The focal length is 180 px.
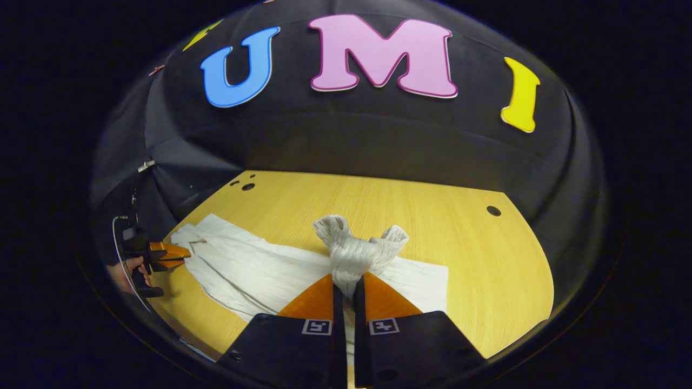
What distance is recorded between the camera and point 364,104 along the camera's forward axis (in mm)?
370

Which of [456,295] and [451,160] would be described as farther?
[451,160]

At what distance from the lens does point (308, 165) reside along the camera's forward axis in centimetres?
53.4

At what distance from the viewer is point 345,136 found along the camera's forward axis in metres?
0.44

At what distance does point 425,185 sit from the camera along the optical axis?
49.2 cm

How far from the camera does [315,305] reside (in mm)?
87

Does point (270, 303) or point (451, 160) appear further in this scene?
point (451, 160)

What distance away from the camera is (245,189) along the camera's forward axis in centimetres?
48.2

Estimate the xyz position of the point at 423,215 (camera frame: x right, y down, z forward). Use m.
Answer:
(0.169, 0.042, 0.358)

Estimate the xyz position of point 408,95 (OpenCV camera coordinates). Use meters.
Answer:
(0.148, -0.282, 0.329)

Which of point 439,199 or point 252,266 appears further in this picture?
point 439,199

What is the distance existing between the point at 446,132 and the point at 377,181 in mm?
265

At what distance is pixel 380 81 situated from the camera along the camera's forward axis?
309mm

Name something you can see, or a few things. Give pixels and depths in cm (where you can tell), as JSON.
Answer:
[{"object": "desk", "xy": [432, 216], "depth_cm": 35.4}, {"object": "trousers", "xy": [254, 270]}, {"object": "ribbed waistband", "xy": [354, 248]}]

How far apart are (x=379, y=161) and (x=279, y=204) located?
12.04 inches

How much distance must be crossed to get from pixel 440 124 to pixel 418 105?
0.08 meters

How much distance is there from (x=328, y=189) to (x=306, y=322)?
41.7 centimetres

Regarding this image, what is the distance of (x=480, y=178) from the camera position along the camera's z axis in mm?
451
